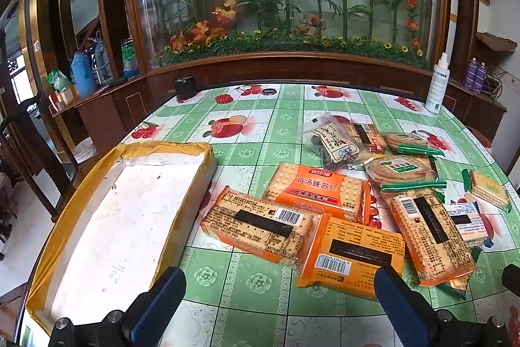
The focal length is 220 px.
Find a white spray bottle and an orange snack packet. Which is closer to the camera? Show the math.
White spray bottle: pixel (440, 76), depth ~ 38.2 cm
Orange snack packet: pixel (313, 189), depth ~ 24.1 cm
Comparison: 24.1 < 38.2
Answer: orange snack packet
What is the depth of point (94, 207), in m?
0.247
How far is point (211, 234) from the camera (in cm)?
22.0
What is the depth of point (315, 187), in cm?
24.3
